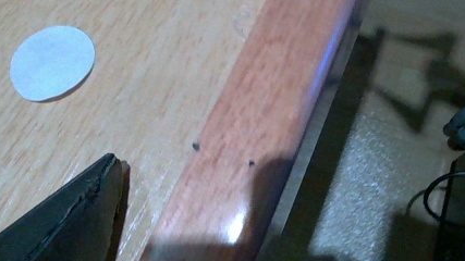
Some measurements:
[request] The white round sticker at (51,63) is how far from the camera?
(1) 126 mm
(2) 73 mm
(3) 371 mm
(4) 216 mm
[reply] (1)
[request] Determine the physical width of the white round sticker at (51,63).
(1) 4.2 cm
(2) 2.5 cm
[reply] (2)
